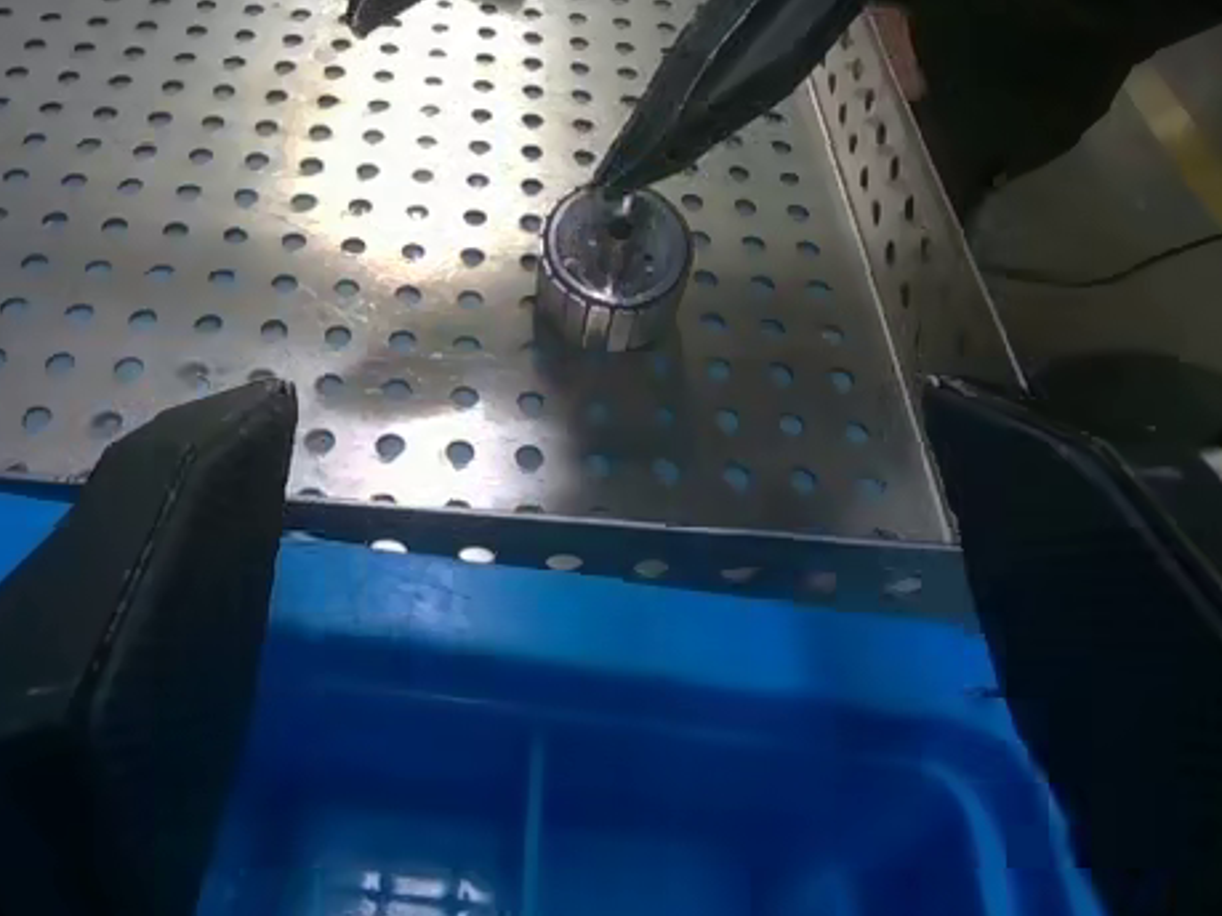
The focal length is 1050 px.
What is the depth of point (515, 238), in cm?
28.0
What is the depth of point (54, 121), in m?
0.30
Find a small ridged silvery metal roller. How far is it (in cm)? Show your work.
Position in the image: (616, 248)
Edges: (542, 260), (685, 276)
Size in pixels = √((685 − 542)² + (276 − 260)²) = 144 px
True size ≈ 3.6 cm
Depth = focal length × true size ÷ size in pixels = 1050 × 3.6 ÷ 144 = 26.2 cm
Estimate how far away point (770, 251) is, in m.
0.29
